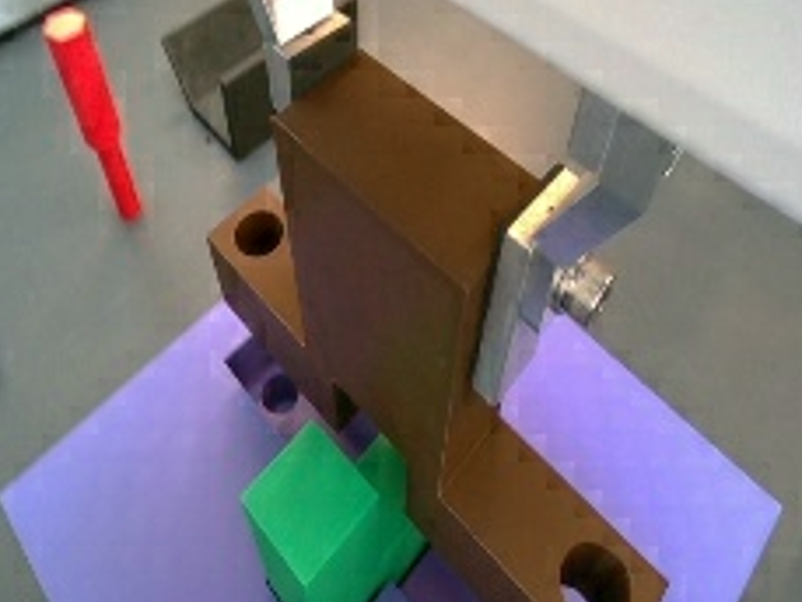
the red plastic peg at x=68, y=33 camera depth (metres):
0.29
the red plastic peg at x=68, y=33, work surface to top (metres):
0.10
